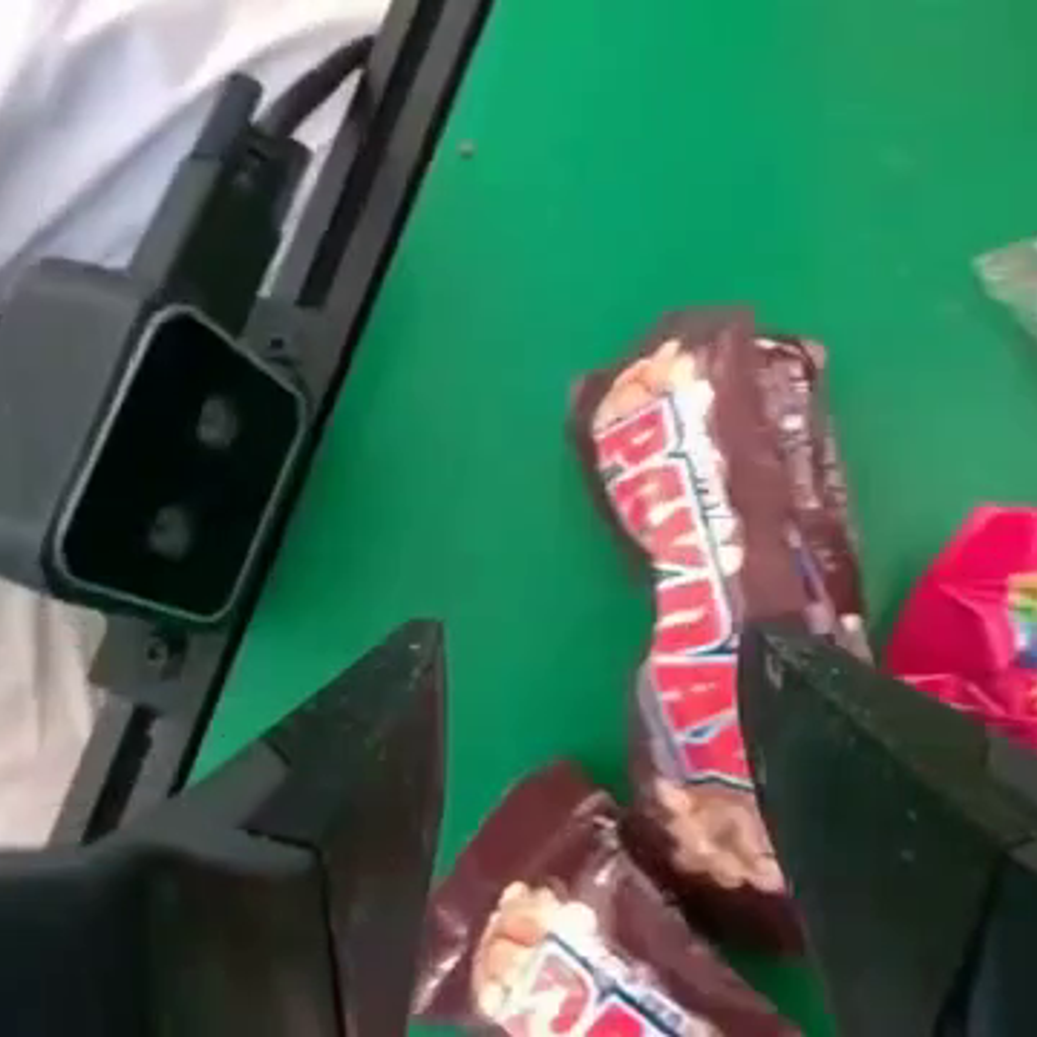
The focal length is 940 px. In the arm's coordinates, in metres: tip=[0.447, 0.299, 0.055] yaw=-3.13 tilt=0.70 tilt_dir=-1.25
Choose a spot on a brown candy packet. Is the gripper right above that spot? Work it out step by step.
Brown candy packet: at (563, 949)
Spot straight below the gripper: (622, 698)
Offset right in the image ≈ -0.009 m
Offset up in the image ≈ -0.035 m
Image right, in the arm's axes = (cos(yaw), sin(yaw)) = (cos(-3.13), sin(-3.13)) = (-1.000, -0.012)
Image up, in the arm's axes = (-sin(yaw), cos(yaw)) = (0.012, -1.000)
Move = offset right * image right + offset up * image up = -0.009 * (-1.000, -0.012) + (-0.035) * (0.012, -1.000) = (0.009, 0.035) m
Goal = tip + move = (0.447, 0.299) + (0.009, 0.035) = (0.456, 0.334) m
Length of the move = sqrt(0.009^2 + 0.035^2) = 0.036 m
Lined up (within 0.02 m)? 0.036 >= 0.02, so no
